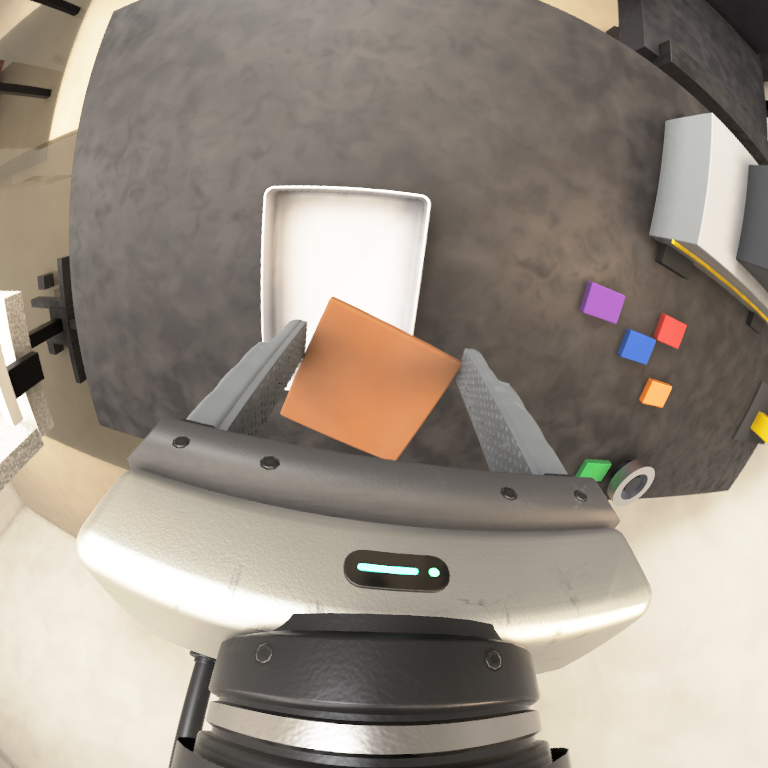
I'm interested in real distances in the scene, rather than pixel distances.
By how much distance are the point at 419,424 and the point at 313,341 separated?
91 mm

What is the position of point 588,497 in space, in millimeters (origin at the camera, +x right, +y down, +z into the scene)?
(58, 32, 76)

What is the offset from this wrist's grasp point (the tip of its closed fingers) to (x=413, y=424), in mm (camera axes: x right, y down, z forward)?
(20, 49, 16)

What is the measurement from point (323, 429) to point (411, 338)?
0.089 meters

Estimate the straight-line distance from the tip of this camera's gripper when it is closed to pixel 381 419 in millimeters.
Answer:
47

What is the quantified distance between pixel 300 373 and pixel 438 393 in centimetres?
9.1

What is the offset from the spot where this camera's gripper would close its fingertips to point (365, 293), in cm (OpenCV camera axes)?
(-2.0, -7.6, 13.5)

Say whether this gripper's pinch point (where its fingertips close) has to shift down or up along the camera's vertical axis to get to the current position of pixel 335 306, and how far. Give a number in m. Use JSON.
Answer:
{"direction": "up", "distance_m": 0.024}

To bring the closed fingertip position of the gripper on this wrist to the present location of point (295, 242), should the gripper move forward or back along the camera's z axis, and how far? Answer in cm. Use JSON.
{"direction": "forward", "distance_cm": 10.8}

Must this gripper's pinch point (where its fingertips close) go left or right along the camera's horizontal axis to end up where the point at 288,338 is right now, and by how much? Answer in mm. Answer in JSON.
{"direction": "left", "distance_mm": 51}

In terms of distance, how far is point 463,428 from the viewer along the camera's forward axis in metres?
0.426

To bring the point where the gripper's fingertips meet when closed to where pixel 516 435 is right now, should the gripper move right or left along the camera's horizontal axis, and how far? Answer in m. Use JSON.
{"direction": "right", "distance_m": 0.052}

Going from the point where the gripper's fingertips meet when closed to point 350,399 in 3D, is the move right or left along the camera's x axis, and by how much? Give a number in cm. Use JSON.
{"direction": "left", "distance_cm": 2.2}

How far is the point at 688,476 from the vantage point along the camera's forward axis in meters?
0.502

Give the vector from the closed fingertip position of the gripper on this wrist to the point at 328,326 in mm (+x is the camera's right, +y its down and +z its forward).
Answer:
(-33, -13, -16)

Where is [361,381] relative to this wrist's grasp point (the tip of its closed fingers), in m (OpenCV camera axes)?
(-0.014, 0.019, 0.001)

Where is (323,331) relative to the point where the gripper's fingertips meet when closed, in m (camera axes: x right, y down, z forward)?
(-0.037, -0.011, -0.014)

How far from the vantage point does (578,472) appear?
466 mm

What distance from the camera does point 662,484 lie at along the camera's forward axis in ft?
1.658

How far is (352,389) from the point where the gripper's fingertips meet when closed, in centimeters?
3.2
